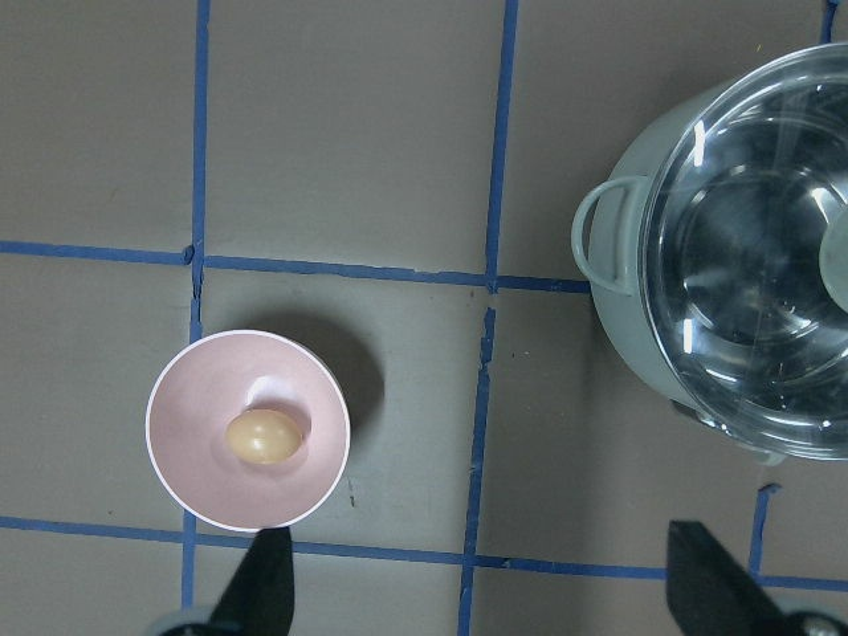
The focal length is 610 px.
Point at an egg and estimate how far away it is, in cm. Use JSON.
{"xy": [263, 435], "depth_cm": 47.7}
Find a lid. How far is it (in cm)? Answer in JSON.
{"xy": [755, 265], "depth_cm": 44.8}
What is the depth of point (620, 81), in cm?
47.8
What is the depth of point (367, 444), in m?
0.515
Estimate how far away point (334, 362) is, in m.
0.508
